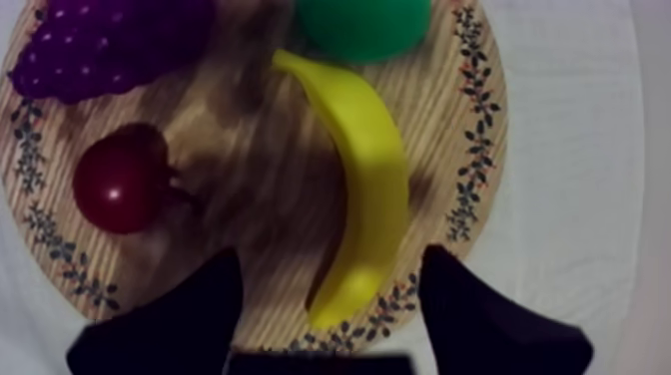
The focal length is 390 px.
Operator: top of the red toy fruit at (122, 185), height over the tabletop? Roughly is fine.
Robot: Its top is 0.04 m up.
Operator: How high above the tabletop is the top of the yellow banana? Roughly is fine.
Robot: Its top is 0.04 m up.
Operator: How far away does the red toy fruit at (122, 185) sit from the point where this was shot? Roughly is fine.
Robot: Close to 0.14 m.
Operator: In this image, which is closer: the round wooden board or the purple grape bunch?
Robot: The purple grape bunch is nearer the lens.
